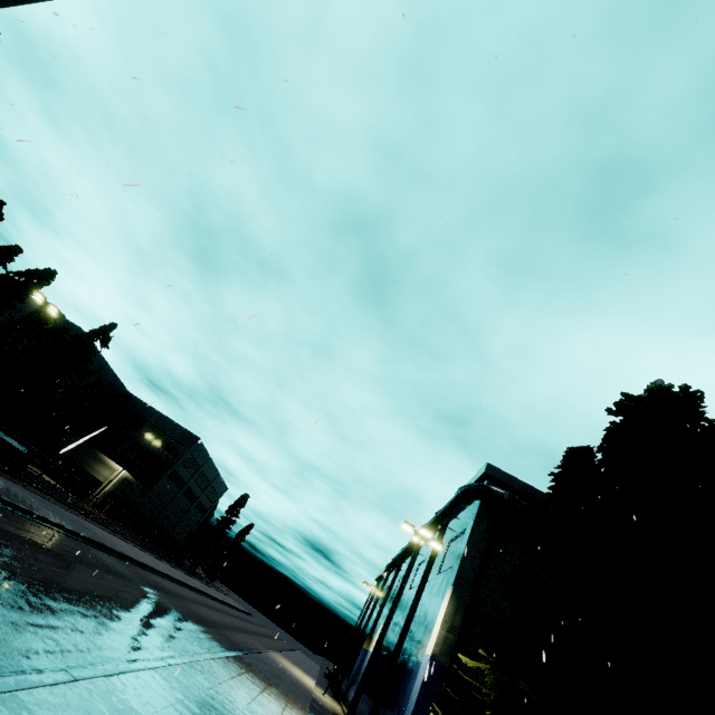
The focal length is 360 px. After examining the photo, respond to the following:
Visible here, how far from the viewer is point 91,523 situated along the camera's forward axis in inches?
1208

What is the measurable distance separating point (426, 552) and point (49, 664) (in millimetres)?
32411

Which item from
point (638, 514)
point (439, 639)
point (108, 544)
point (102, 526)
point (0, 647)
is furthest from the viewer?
point (102, 526)

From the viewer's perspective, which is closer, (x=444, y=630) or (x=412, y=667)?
(x=444, y=630)

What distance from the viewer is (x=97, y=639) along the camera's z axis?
33.4 feet

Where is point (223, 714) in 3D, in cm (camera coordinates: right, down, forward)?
(-396, 1060, 1062)

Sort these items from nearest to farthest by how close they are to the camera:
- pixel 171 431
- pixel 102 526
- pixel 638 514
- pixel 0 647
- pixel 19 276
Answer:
1. pixel 0 647
2. pixel 638 514
3. pixel 102 526
4. pixel 19 276
5. pixel 171 431

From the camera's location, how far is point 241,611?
65125mm

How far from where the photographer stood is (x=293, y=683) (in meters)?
26.1

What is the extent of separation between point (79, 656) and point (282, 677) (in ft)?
73.0

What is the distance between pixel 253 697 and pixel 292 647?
73.9 metres

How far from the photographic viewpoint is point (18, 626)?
791 centimetres

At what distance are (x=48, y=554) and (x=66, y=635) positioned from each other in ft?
24.8

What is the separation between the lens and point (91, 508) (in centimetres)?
4053

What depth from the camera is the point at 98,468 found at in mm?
45906

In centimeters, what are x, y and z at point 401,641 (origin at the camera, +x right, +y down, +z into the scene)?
(314, 2022, 2542)

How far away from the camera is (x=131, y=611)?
15258 mm

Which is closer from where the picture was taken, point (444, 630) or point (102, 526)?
point (444, 630)

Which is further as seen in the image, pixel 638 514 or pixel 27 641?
pixel 638 514

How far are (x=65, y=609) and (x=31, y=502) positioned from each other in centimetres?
1420

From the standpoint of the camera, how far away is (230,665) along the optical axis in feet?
56.7

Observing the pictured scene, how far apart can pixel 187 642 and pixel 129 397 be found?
54610mm

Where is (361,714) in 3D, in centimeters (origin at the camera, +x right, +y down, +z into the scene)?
(30, 2743, 2747)
